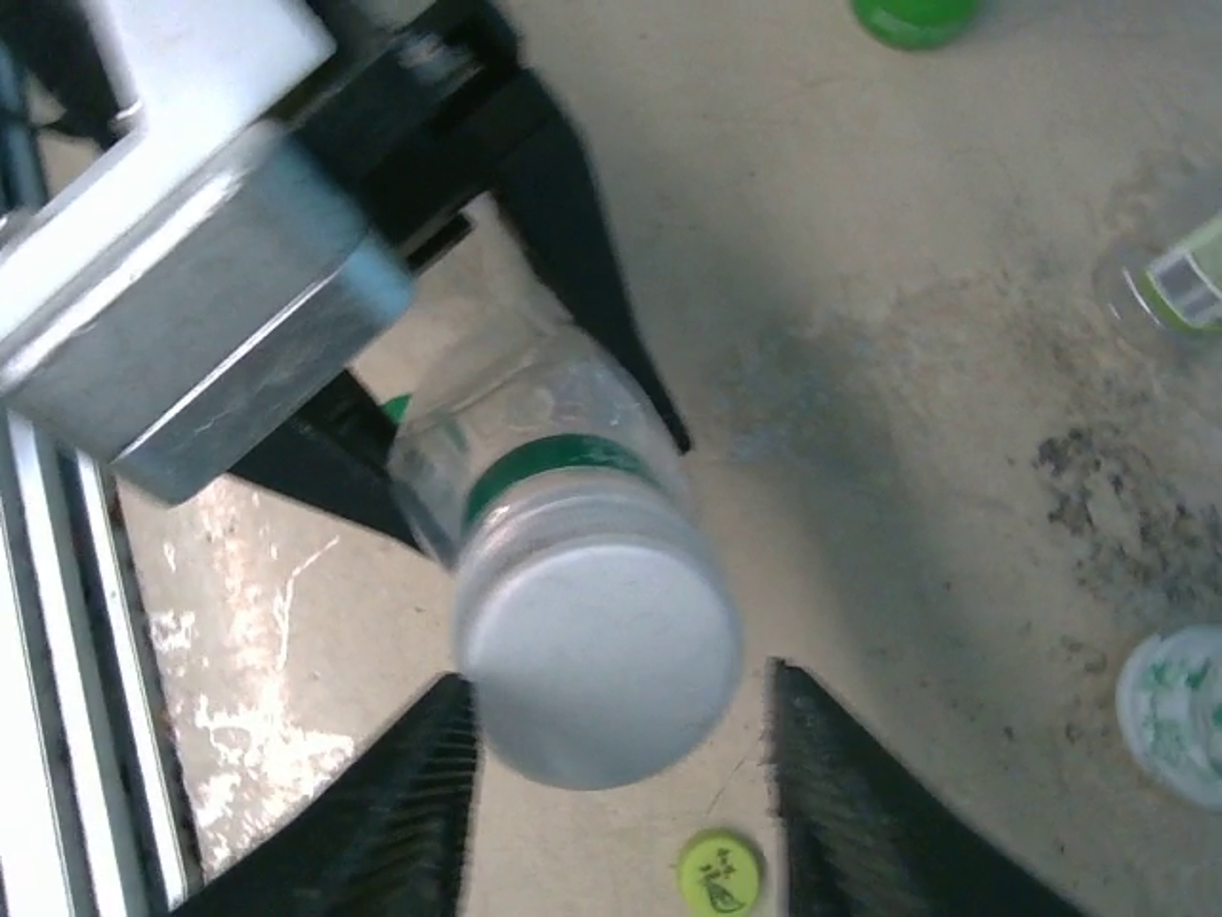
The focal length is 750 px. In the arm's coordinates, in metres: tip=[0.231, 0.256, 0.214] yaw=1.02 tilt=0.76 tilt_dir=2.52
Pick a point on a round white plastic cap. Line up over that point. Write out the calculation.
Round white plastic cap: pixel (602, 660)
Going straight down, the gripper lands at: (622, 708)
Gap right in the image ≈ -0.002 m
Gap up in the image ≈ 0.006 m
Image right, in the arm's axes = (cos(yaw), sin(yaw)) = (cos(1.02), sin(1.02)) = (0.523, 0.852)
Image up, in the arm's axes = (-sin(yaw), cos(yaw)) = (-0.852, 0.523)
Move = gap right × image right + gap up × image up = -0.002 × (0.523, 0.852) + 0.006 × (-0.852, 0.523) = (-0.006, 0.001) m
Goal = tip + move = (0.231, 0.256) + (-0.006, 0.001) = (0.225, 0.257) m
Length of the move = √((-0.006)² + 0.001²) = 0.006 m
Lined up already (within 0.02 m)? 0.006 < 0.02, so yes
